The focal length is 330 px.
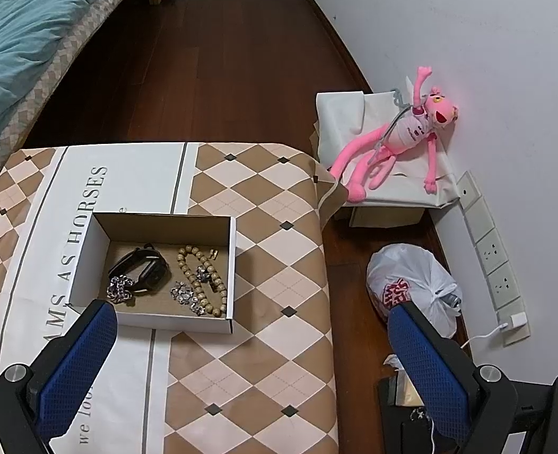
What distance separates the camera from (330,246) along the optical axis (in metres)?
0.947

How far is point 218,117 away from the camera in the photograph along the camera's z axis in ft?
3.934

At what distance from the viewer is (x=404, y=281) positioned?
0.736 meters

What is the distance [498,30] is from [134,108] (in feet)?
4.243

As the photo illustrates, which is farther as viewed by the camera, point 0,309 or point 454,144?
point 454,144

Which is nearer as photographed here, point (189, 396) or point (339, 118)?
point (189, 396)

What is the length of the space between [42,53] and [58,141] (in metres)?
0.572

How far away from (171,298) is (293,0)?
236.3 cm

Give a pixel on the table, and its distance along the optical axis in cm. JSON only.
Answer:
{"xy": [254, 379], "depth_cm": 33.9}

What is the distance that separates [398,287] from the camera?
0.722 meters

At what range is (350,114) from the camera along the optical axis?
0.959 m

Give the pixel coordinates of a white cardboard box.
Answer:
(227,268)

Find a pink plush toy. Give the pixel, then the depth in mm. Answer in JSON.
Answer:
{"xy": [403, 135], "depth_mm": 831}

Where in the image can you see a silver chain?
(120,289)

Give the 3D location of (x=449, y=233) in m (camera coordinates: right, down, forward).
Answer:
(0.487, 0.023, 0.843)

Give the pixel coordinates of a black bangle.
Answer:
[143,268]

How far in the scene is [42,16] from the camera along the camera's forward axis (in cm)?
57.5

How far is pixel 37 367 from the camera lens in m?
0.064

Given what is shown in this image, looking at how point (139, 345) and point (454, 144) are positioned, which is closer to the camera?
point (139, 345)

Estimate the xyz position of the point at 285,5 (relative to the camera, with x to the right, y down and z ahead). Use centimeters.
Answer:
(7.8, -153.9, 190.6)

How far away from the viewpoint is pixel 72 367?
72 millimetres

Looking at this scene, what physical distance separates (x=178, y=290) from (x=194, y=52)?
146.4 cm

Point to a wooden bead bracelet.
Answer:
(204, 281)
